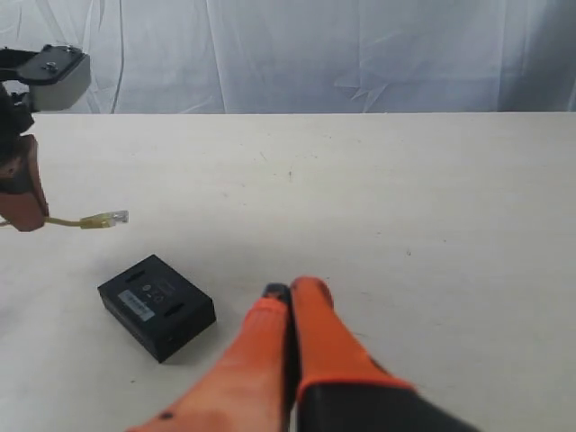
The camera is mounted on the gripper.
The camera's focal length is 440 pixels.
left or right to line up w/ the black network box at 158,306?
left
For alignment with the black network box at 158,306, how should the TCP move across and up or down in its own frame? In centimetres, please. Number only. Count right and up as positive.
(-10, -12)
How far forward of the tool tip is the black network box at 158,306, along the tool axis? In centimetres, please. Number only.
19
